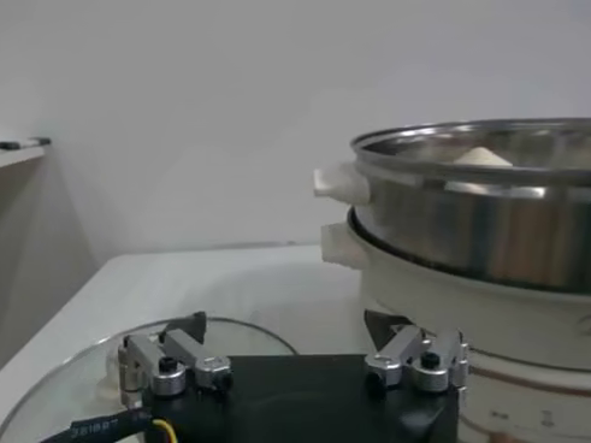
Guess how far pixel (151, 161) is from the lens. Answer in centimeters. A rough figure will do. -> 67 centimeters
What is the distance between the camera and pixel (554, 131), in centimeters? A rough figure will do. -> 45 centimeters
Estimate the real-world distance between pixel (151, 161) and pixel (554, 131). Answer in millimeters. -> 576 millimeters
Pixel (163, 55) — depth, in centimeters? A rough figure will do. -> 62 centimeters
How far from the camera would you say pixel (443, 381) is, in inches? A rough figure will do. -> 6 inches
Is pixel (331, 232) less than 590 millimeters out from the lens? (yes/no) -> yes
